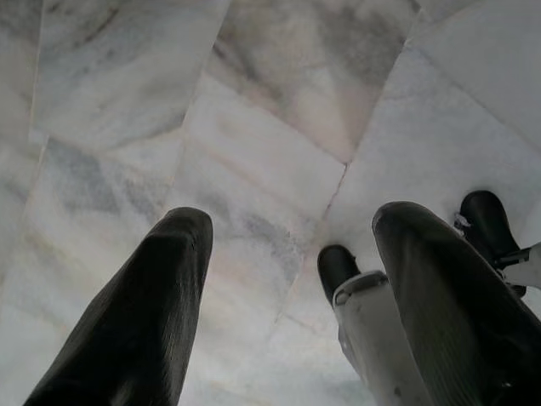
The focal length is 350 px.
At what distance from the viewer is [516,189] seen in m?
0.602

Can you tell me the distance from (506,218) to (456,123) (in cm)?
18.2

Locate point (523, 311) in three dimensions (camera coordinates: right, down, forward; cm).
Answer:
(4.4, 1.9, 6.0)

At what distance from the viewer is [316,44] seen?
61.1 centimetres

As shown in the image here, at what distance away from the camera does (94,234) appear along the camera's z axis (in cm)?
67.7

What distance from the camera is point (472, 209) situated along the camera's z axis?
1.954 ft

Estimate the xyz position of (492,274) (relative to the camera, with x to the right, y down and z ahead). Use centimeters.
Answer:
(4.2, 1.4, 6.6)

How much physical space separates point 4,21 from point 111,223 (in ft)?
1.415

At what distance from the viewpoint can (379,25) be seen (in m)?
0.599

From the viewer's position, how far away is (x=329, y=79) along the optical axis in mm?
614

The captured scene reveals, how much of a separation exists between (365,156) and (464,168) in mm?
175

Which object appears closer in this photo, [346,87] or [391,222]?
[391,222]

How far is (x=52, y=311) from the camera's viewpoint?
2.301 feet

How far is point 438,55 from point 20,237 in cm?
85.6

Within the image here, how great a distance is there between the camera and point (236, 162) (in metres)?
0.638

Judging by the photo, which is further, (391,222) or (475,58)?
(475,58)

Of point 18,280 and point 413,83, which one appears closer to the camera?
point 413,83

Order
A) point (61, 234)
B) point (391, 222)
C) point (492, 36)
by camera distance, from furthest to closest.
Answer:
1. point (61, 234)
2. point (492, 36)
3. point (391, 222)

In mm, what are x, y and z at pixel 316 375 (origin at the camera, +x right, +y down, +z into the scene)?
(89, 329, 659)

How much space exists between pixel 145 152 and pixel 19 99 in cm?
27.2

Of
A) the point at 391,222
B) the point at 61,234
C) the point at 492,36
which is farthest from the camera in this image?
the point at 61,234

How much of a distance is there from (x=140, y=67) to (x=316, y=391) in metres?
0.694

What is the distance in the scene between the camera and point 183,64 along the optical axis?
0.634m
